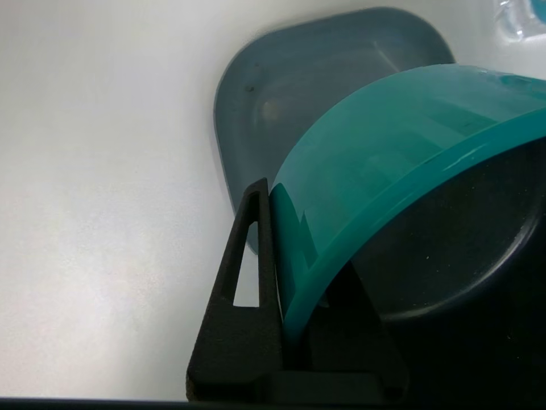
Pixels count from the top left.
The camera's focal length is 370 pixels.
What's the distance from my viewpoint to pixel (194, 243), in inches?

8.8

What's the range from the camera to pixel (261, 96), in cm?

20.7

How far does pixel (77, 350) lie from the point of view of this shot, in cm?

22.0

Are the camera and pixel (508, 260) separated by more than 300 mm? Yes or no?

No.

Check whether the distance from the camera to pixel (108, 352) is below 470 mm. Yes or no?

Yes.

